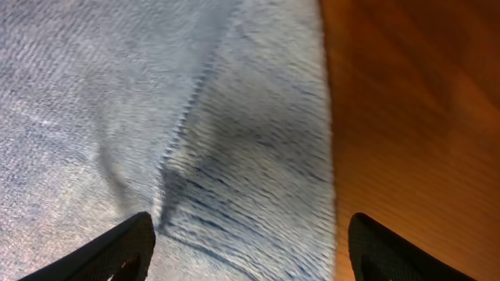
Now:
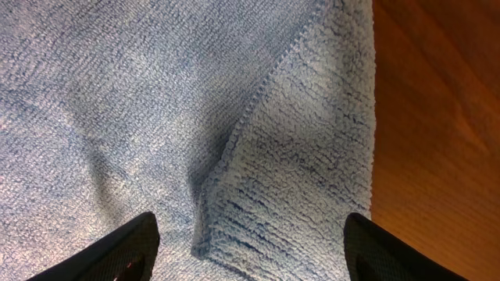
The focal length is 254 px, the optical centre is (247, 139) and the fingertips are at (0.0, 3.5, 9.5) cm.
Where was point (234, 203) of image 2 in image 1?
[194, 182]
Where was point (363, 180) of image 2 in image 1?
[320, 152]
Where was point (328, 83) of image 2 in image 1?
[271, 55]
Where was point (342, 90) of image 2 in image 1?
[287, 61]
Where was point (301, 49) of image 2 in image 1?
[240, 21]
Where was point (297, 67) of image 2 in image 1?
[239, 40]
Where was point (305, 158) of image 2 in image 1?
[261, 133]
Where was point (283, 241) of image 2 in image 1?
[247, 218]
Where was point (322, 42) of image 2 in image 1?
[259, 12]
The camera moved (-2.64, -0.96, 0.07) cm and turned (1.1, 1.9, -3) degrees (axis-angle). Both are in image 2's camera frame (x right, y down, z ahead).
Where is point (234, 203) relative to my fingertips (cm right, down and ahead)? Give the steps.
In image 1: (194, 182)
Lens distortion: small
Corrected for the turn = (194, 182) rotated by (-1.1, -1.9, 3) degrees = (183, 184)
Parallax in x = 183 − 234 = -51 px
Pixels from centre = 183 − 247 = -64 px
Depth = (focal length × move right − pixels from centre × move ahead) / parallax = (254 × (-2.64) − (-64) × 0.07) / (-51) = (-670.56 − (-4.48)) / (-51) = -666.08 / (-51) = 13.1 cm
Right of the camera = (x − centre x) × depth / focal length = (234 − 247) × 13.1 / 254 = -0.7 cm
Down from the camera = (y − centre y) × depth / focal length = (203 − 139) × 13.1 / 254 = 3.3 cm
Offset = (right, down, depth) − fingertips = (-0.7, 3.3, 13.1) − (0.0, 3.5, 9.5) = (-0.7, -0.2, 3.6) cm
Is that point where the fingertips would close? no
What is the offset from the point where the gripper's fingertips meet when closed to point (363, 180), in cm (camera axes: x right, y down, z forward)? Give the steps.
In image 1: (320, 152)
Lens distortion: small
Corrected for the turn = (320, 152) rotated by (-1.1, -1.9, 3) degrees = (310, 160)
Parallax in x = 310 − 363 = -53 px
Pixels from centre = 310 − 247 = 63 px
Depth = (focal length × move right − pixels from centre × move ahead) / parallax = (254 × (-2.64) − 63 × 0.07) / (-53) = (-670.56 − 4.41) / (-53) = -674.97 / (-53) = 12.7 cm
Right of the camera = (x − centre x) × depth / focal length = (363 − 247) × 12.7 / 254 = 5.8 cm
Down from the camera = (y − centre y) × depth / focal length = (180 − 139) × 12.7 / 254 = 2.0 cm
Offset = (right, down, depth) − fingertips = (5.8, 2.0, 12.7) − (0.0, 3.5, 9.5) = (5.8, -1.5, 3.2) cm
Is that point where the fingertips would close? no
